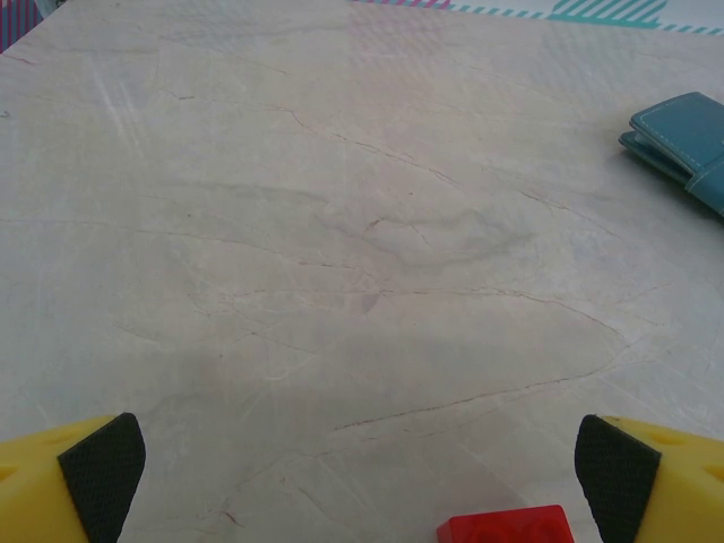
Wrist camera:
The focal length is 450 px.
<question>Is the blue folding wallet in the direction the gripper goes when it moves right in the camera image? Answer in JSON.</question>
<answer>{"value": "yes"}</answer>
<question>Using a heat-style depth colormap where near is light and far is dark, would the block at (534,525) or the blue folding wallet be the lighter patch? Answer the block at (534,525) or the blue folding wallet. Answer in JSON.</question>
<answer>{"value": "the block"}</answer>
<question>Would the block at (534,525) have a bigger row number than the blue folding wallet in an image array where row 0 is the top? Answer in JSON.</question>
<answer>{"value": "yes"}</answer>
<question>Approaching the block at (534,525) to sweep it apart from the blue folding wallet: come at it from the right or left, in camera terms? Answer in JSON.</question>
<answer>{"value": "right"}</answer>
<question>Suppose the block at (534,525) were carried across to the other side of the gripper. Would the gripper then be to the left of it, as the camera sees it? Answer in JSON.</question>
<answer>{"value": "no"}</answer>
